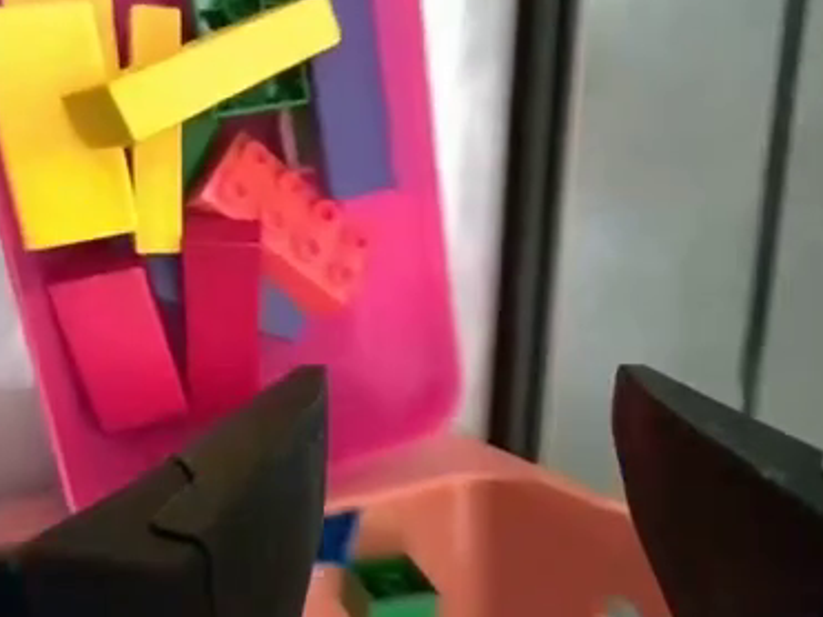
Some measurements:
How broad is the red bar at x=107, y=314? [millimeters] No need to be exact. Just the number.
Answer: 31
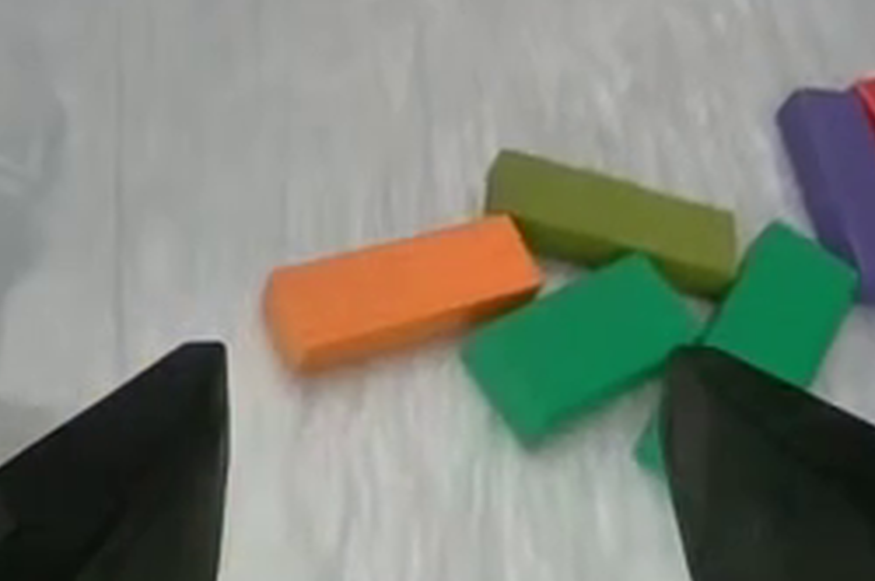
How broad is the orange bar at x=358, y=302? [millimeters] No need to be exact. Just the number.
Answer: 26
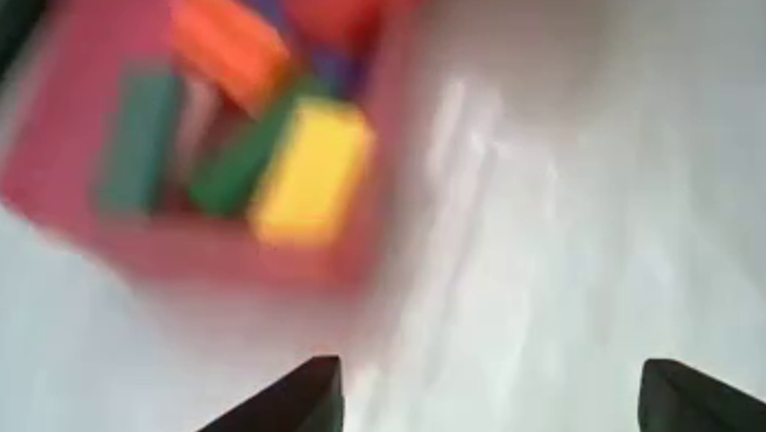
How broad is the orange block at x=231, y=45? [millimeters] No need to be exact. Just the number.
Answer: 32
